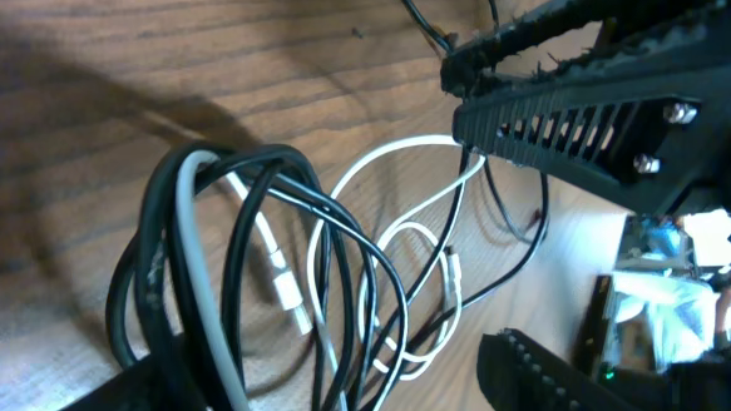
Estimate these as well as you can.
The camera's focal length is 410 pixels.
[request] Work out whether the surface at (300,72) or the surface at (122,98) is the more distant one. Answer in JSON.
[reply] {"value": "surface at (300,72)"}
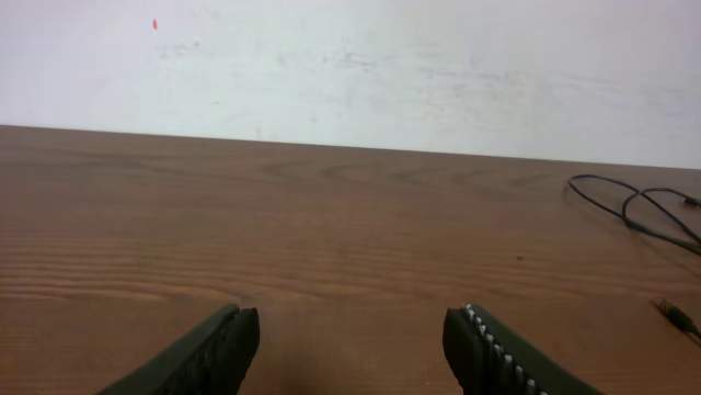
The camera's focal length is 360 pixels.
[request] Work out whether the surface at (231,27) or the surface at (666,150) is the more distant one. Answer in JSON.
[reply] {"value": "surface at (666,150)"}
